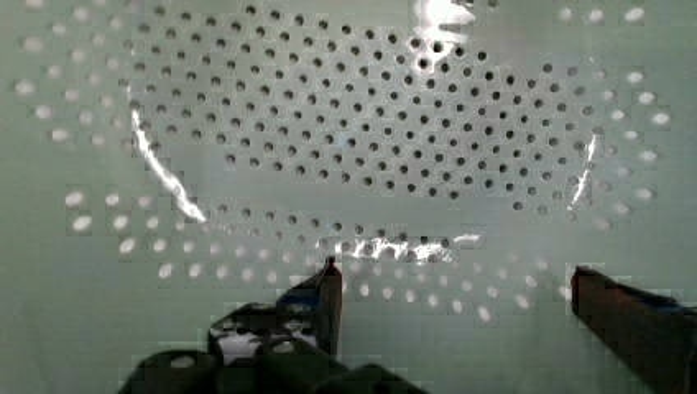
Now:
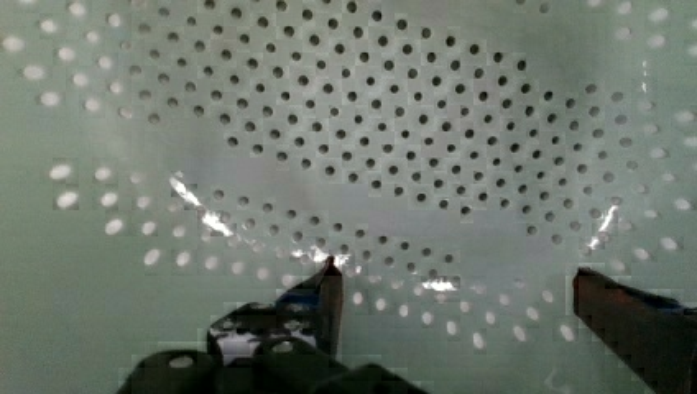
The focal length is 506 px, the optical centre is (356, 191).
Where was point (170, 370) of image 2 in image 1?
on the gripper
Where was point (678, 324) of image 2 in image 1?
on the gripper
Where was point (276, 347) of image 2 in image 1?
on the gripper
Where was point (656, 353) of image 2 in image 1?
on the gripper
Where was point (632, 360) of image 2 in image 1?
on the gripper
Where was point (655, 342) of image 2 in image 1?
on the gripper
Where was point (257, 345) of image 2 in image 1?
on the gripper
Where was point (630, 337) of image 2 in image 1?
on the gripper
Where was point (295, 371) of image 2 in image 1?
on the gripper
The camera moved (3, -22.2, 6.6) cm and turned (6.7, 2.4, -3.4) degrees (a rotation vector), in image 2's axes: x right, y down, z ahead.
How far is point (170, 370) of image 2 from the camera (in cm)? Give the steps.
Same point in image 1: it moves with the camera, so can't triangulate
Estimated depth ≈ 9.5 cm
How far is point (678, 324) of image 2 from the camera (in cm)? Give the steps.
Same point in image 1: it moves with the camera, so can't triangulate
Estimated depth ≈ 12.0 cm
